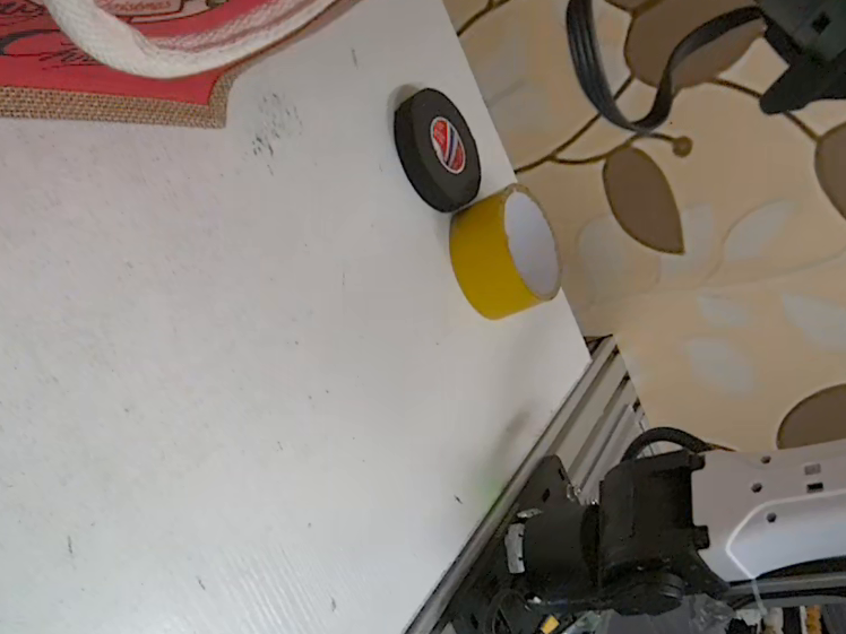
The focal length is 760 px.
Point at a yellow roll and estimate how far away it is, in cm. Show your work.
Pixel: (500, 232)
Edges: (482, 201), (525, 309)
Size in the image = √((525 − 482)² + (309 − 201)²) = 116 px
Real size ≈ 8.4 cm
Distance from the camera = focal length × real size ÷ size in the image = 760 × 8.4 ÷ 116 = 55.0 cm
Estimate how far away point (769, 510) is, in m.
0.413
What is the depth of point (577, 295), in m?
0.796
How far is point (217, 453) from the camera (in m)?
0.390
